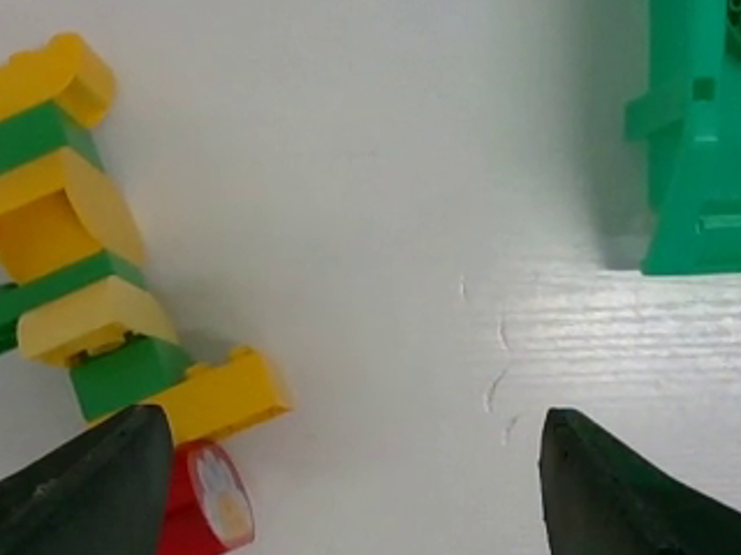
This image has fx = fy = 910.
Operator: If the gripper moved sideways into the green brick near <26, 137>, which side of the gripper, right or left, would lead into the contact, as the camera sees it?
Robot: left
Operator: What sign is the green brick near <26, 137>'s horizontal offset from centre if leftward counts as positive, positive or negative?
Robot: positive
